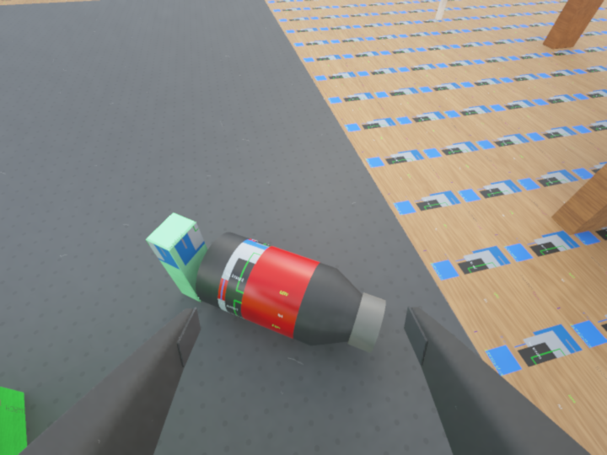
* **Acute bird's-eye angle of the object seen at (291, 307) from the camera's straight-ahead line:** 69 deg
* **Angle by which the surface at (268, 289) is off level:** 29 deg
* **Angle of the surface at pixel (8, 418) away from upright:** 0 deg
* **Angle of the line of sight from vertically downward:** 39 deg
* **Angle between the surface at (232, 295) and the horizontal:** 56 deg
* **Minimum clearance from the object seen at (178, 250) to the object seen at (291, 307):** 0.7 centimetres
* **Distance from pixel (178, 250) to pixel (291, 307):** 6.7 centimetres
